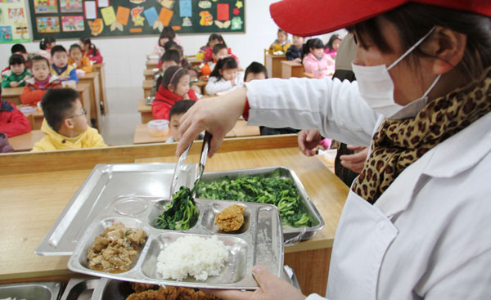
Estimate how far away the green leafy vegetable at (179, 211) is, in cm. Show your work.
Edges: (156, 218), (198, 218)
Actual size ≈ 15.6 cm
Apparent size = 198 - 156 = 42 px
Focal length ≈ 360 px
Depth = focal length × actual size / apparent size = 360 × 15.6 / 42 = 133.7 cm
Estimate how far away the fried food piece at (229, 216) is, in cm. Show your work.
Edges: (215, 218), (244, 218)
Actual size ≈ 10.4 cm
Apparent size = 244 - 215 = 29 px
Depth = focal length × actual size / apparent size = 360 × 10.4 / 29 = 129.1 cm
